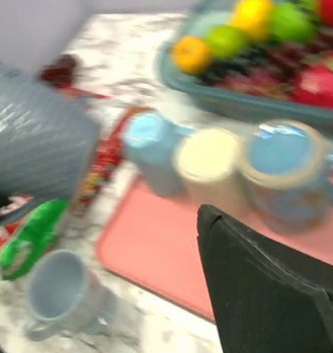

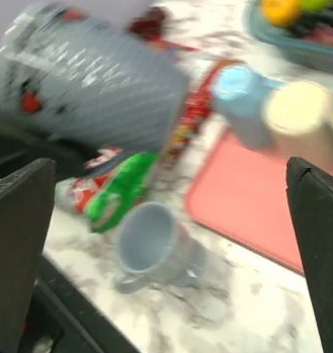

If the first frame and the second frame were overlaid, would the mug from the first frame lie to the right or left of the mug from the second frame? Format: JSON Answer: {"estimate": "left"}
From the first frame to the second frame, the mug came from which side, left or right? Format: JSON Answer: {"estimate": "left"}
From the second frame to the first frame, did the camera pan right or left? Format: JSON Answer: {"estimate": "right"}
